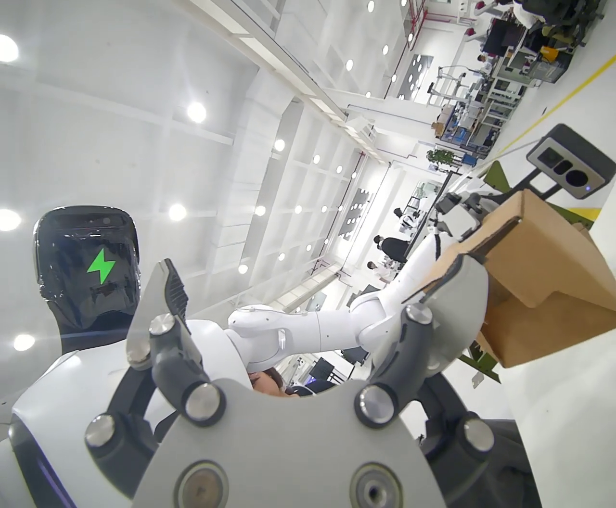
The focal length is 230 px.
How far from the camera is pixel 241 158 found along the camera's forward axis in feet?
14.176

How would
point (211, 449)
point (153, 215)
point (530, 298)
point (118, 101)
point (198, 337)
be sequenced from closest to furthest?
point (211, 449)
point (530, 298)
point (198, 337)
point (118, 101)
point (153, 215)

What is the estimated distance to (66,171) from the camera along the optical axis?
8.498 ft

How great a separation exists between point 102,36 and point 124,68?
1.190ft

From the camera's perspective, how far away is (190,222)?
4.284 m

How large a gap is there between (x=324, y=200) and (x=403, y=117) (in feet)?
9.596

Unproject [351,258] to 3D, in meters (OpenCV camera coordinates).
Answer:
(1.446, 0.421, 6.895)

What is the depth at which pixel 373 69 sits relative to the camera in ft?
17.690

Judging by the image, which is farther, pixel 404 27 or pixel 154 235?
pixel 404 27

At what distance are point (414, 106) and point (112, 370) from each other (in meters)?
5.537

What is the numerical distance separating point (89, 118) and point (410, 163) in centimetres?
633.3

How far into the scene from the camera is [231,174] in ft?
14.280

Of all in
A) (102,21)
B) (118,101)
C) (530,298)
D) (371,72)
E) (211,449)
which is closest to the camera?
(211,449)

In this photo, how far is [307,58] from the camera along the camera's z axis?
4.272m

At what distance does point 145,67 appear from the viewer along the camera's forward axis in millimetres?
2672

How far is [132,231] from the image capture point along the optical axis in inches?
17.41

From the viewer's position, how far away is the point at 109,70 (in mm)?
2429

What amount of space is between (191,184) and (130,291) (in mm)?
4037

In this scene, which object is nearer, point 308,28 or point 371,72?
point 308,28

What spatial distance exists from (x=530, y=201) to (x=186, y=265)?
202.93 inches

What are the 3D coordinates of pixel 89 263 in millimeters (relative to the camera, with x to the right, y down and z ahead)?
(-356, 32, 362)

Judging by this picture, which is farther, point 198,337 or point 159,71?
point 159,71

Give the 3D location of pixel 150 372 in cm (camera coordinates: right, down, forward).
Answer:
(-4.9, 4.1, 7.0)
